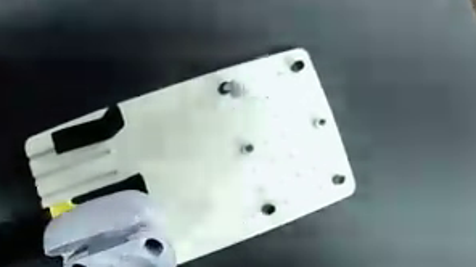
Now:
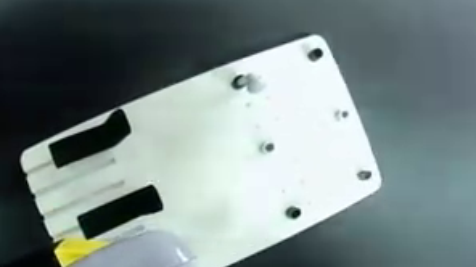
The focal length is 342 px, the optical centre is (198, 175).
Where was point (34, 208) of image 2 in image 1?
[34, 190]
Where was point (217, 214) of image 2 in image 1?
[197, 206]
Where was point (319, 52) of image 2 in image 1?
[301, 64]
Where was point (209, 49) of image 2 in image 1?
[201, 56]
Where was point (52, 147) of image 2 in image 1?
[54, 135]
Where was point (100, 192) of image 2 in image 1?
[94, 179]
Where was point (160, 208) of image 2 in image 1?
[144, 192]
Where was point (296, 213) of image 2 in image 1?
[271, 209]
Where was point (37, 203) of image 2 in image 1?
[37, 186]
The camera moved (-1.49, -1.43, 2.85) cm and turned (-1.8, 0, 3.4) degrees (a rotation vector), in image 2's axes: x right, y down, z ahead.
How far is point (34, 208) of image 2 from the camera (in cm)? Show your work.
Match in image 1: (34, 190)
Lens distortion: too large to triangulate
Estimated depth ≈ 27.6 cm
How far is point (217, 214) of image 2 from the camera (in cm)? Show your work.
Match in image 1: (197, 206)
Lens distortion: small
Corrected for the turn = (197, 206) rotated by (1.8, 0, -3.4) degrees = (199, 195)
Shift in y = 195 - 214 = -19 px
Pixels from centre = 195 - 175 = 20 px
Depth = (focal length × move down - pixels from centre × move ahead) / shift = (342 × (-1.43) - 20 × 2.85) / (-19) = (-489.06 - 57) / (-19) = -546.06 / (-19) = 28.7 cm
